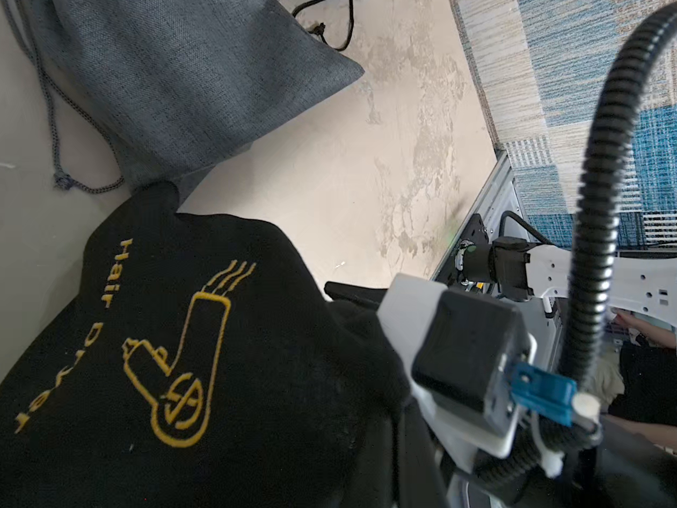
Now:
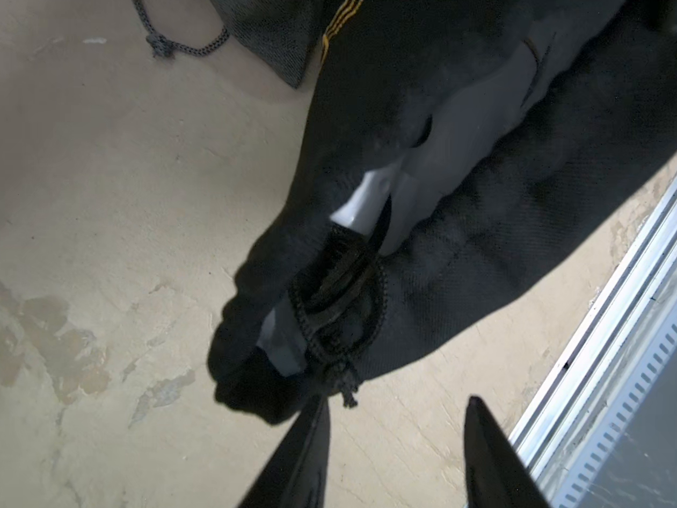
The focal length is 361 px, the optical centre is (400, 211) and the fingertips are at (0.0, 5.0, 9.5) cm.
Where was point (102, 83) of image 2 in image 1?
out of view
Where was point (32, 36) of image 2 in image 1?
out of view
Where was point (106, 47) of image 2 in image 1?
[12, 171]
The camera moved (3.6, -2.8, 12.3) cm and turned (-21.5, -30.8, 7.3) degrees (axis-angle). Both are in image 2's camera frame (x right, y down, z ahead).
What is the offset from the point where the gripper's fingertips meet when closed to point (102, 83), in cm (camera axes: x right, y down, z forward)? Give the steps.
In image 1: out of view, so can't triangulate
Estimated depth ≈ 17.3 cm
Right of the camera ≈ -14.3 cm
Down from the camera ≈ -5.8 cm
From the fingertips = (right, down, depth) − fingertips = (-14.3, -5.8, 17.3) − (0.0, 5.0, 9.5) = (-14.3, -10.8, 7.8) cm
Between the fingers? no
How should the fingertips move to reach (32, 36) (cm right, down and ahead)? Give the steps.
In image 1: out of view, so can't triangulate
Estimated depth ≈ 16.2 cm
Right of the camera ≈ -16.5 cm
Down from the camera ≈ -7.4 cm
From the fingertips = (right, down, depth) − fingertips = (-16.5, -7.4, 16.2) − (0.0, 5.0, 9.5) = (-16.5, -12.4, 6.7) cm
Between the fingers? no
